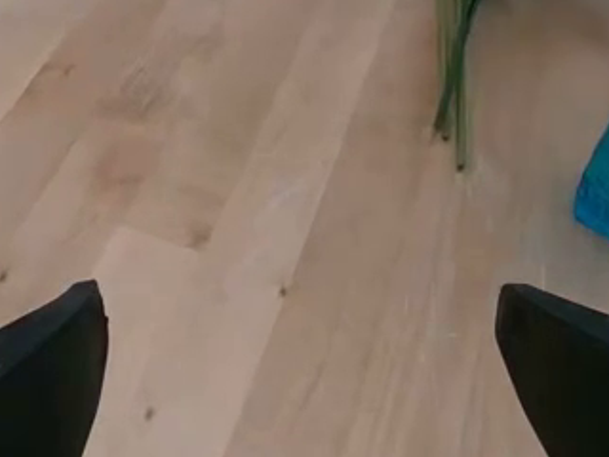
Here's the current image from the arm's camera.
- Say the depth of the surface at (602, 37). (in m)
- 0.424 m
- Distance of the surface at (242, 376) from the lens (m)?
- 0.285 m
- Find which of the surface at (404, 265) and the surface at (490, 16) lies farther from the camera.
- the surface at (490, 16)
